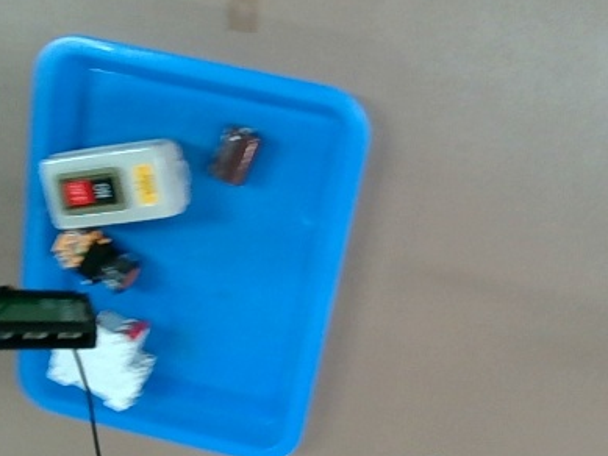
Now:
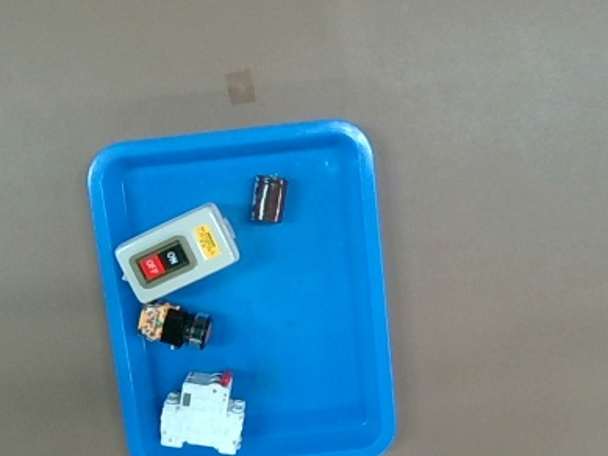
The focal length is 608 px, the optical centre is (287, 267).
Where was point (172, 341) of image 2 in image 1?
[90, 275]
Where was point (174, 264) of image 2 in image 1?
[103, 198]
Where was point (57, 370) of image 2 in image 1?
out of view
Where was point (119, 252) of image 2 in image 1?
[44, 164]
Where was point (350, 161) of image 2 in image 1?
[343, 140]
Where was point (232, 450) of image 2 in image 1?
[121, 406]
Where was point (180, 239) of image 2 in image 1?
[114, 173]
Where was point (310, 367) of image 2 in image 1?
[231, 347]
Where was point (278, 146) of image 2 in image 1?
[265, 96]
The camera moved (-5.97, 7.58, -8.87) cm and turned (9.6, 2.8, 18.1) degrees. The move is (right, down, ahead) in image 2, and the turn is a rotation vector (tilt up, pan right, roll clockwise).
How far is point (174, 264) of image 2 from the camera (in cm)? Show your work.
Match in image 1: (103, 198)
Lens distortion: small
Corrected for the turn = (103, 198) rotated by (-9.6, -2.8, -18.1) degrees = (73, 365)
Shift in x = 73 − 174 = -101 px
Pixels from centre = 73 − 287 = -214 px
Depth = (focal length × move right − pixels from centre × move ahead) / shift = (608 × (-5.97) − (-214) × (-8.87)) / (-101) = (-3629.76 − 1898.18) / (-101) = -5527.94 / (-101) = 54.7 cm
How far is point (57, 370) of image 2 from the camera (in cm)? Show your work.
Match in image 1: out of view, so can't triangulate
Depth by eye ≈ 61.4 cm
